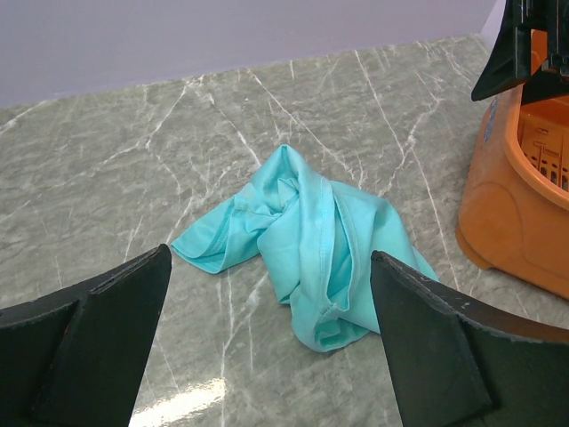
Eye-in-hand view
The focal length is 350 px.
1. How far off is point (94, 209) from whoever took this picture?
Roughly 18 inches.
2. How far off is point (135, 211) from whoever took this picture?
Roughly 18 inches.
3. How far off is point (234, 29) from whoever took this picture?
Roughly 24 inches.
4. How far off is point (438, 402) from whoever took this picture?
Roughly 3 inches.
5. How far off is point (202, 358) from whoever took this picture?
Roughly 14 inches.
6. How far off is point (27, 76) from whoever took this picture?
Roughly 21 inches.
